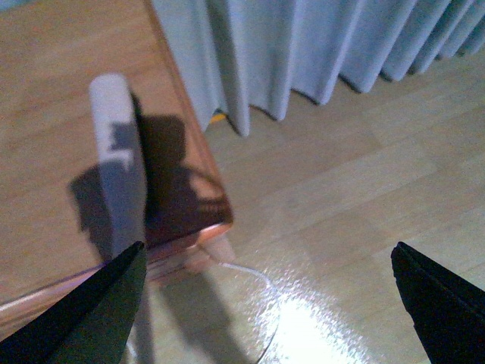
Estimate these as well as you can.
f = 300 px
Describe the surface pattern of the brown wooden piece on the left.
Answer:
Wood grain
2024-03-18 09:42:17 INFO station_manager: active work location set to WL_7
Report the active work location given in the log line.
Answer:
WL_7
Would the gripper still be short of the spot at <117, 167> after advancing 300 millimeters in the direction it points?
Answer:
no
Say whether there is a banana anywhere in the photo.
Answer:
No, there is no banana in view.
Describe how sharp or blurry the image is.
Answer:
Soft and somewhat blurry
